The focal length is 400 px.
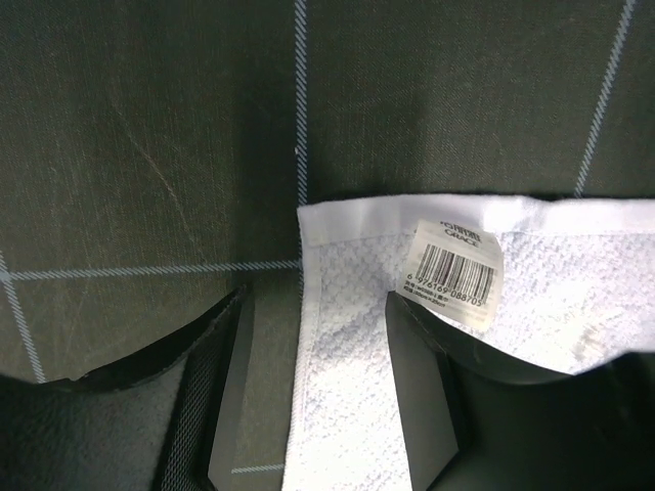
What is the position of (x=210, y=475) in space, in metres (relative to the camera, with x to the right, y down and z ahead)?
(-0.027, 0.053, 0.092)

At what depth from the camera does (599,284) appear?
0.169 m

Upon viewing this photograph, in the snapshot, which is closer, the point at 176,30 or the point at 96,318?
the point at 176,30

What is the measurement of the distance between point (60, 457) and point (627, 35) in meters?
0.179

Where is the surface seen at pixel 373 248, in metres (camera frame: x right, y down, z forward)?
(0.017, 0.000, 0.151)

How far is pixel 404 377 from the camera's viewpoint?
0.378 ft

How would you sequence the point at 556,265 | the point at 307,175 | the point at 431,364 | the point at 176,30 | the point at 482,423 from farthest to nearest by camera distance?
the point at 556,265, the point at 307,175, the point at 176,30, the point at 431,364, the point at 482,423

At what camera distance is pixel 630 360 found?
1.41 inches

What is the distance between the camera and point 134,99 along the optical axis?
0.121 metres

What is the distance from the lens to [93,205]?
133mm

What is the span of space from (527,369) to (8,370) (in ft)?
0.599

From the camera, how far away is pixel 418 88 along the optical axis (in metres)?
0.129

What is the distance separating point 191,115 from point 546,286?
151mm

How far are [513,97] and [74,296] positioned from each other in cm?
16.9

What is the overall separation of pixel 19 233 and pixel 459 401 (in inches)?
5.73

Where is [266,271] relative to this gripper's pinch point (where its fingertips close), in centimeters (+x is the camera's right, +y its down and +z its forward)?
(-2.0, -0.9, 0.1)

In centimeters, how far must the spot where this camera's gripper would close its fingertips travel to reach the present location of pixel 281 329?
2.4

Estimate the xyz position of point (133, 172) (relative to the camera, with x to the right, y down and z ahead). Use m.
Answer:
(-0.063, -0.025, 0.130)

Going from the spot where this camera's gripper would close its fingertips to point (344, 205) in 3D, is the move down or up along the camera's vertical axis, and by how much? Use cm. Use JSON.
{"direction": "up", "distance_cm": 3.3}

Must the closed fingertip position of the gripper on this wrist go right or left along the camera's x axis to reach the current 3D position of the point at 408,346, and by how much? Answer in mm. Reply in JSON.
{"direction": "right", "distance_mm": 25}

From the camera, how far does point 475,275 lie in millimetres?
135

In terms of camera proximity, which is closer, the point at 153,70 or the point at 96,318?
the point at 153,70

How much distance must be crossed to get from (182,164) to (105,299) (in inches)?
2.36

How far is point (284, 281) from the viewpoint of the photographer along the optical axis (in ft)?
0.500

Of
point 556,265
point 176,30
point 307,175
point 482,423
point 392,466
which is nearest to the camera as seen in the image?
point 482,423

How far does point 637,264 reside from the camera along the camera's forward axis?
16.7cm

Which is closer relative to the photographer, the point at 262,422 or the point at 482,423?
the point at 482,423
